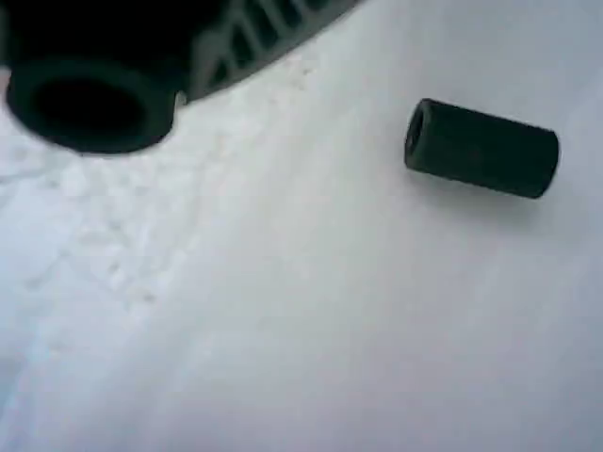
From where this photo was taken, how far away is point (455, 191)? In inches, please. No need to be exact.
Somewhere near 9 inches.

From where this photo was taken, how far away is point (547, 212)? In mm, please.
Roughly 232 millimetres from the viewpoint.

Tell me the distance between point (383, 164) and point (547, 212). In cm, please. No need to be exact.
Roughly 9 centimetres in a straight line.

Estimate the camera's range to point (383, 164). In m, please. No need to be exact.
Point (383, 164) sits about 0.23 metres away.

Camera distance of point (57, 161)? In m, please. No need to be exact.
Maybe 0.23 metres.

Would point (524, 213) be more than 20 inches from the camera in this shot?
no

